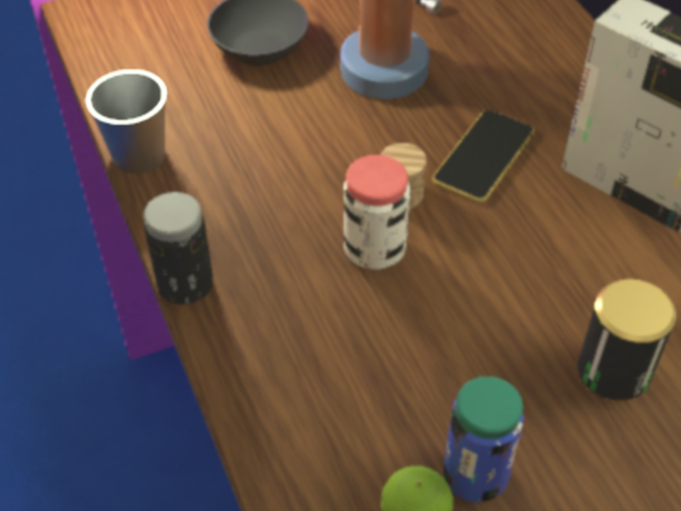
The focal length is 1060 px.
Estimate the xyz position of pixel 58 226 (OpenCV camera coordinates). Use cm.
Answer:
(-63.5, -6.4, 238.5)

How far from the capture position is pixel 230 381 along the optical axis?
3.551 feet

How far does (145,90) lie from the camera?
1.262m

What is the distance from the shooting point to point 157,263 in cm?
109.8

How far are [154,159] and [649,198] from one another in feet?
1.886

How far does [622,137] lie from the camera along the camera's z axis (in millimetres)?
1181

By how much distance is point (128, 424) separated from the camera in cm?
205.3

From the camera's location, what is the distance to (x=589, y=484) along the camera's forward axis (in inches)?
39.64

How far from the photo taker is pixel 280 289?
1.160 m

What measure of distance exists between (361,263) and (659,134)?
1.136 feet

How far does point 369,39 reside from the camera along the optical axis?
4.330ft

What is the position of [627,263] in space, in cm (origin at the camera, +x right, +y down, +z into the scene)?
(31.7, 0.9, 118.2)
